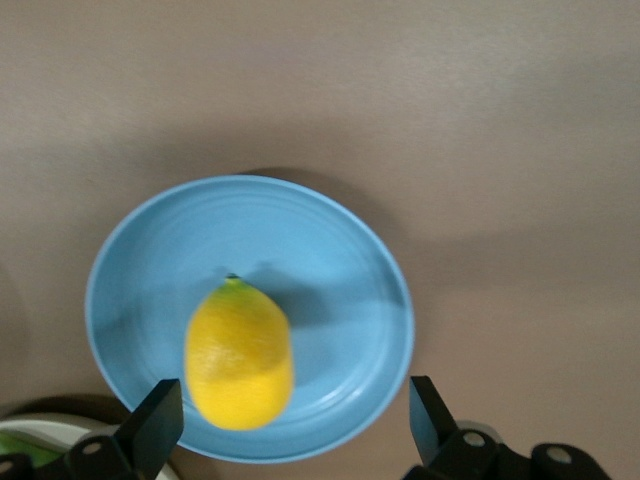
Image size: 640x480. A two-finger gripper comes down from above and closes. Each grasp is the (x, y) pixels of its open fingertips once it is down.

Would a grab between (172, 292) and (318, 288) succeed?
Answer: No

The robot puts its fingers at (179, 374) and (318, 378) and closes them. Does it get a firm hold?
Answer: Yes

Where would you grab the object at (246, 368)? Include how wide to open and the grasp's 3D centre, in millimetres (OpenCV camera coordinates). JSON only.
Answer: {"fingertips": [[177, 346], [310, 345]], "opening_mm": 79, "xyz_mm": [-47, 62, 228]}

